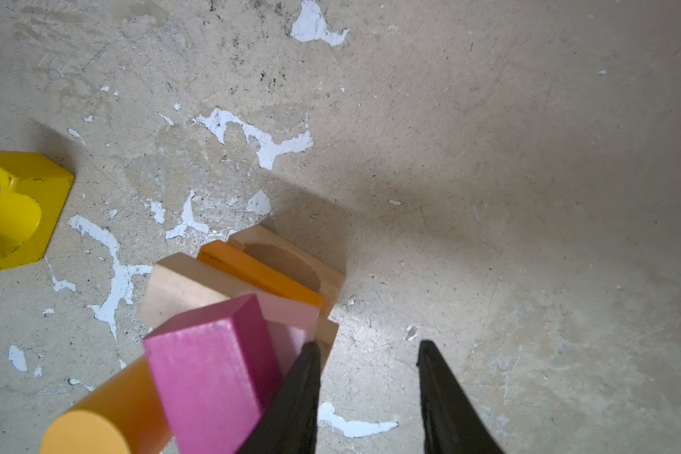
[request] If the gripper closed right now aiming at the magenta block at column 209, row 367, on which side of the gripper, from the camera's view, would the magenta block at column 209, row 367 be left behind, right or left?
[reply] left
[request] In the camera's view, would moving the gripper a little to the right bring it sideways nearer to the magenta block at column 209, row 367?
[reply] no
